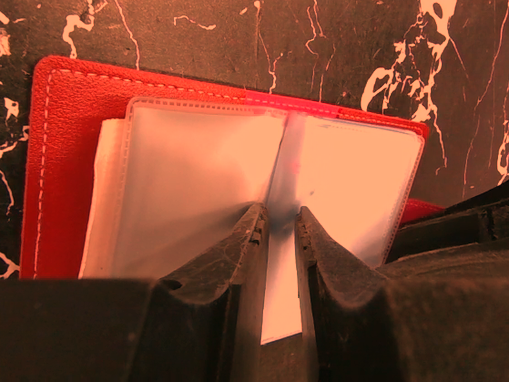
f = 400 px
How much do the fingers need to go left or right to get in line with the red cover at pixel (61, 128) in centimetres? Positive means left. +5.5
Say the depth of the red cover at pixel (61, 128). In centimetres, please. 10.1
